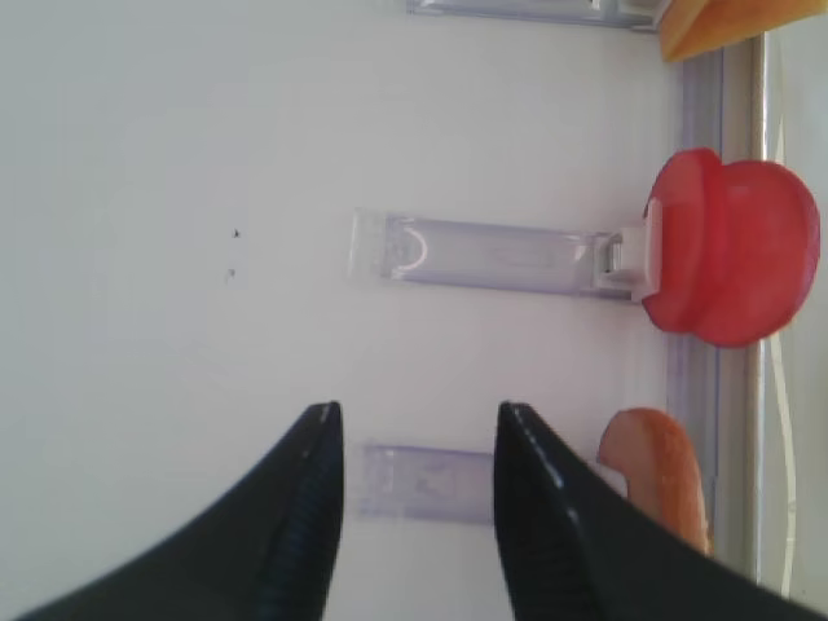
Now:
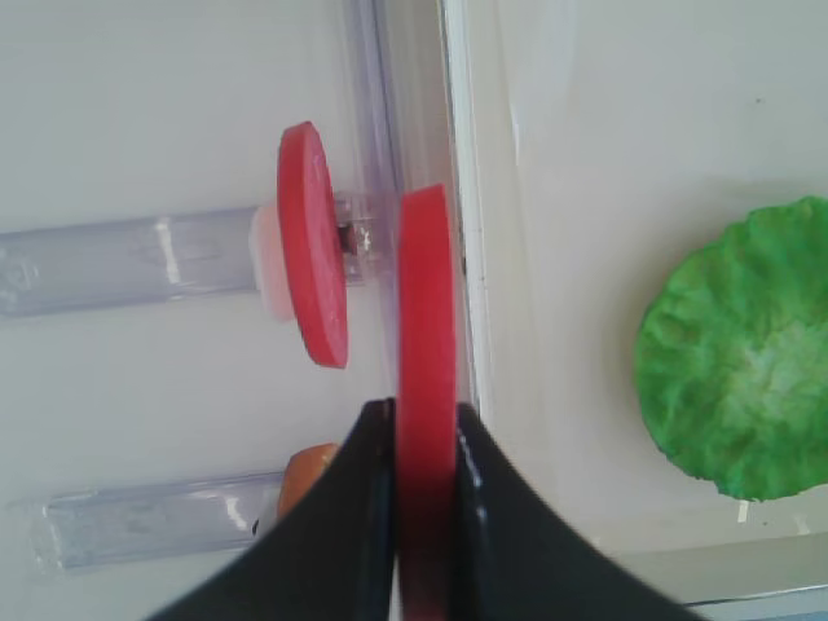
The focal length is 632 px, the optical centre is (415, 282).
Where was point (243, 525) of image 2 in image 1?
hidden
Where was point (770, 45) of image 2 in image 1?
out of view
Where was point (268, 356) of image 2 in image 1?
[572, 353]
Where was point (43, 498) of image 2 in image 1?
[356, 439]
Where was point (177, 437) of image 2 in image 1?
[482, 408]
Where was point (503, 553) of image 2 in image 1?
on the gripper
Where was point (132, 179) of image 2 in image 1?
[502, 198]
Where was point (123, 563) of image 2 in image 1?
[405, 519]
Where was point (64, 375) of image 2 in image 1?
[407, 335]
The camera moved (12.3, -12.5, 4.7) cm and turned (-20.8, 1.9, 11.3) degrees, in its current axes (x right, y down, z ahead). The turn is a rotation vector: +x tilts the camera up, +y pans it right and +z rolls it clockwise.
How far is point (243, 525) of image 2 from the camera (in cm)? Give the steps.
Match in image 1: hidden, so can't triangulate
Depth ≈ 27.9 cm
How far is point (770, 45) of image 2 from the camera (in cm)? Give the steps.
Match in image 1: out of view, so can't triangulate
Depth ≈ 23.8 cm
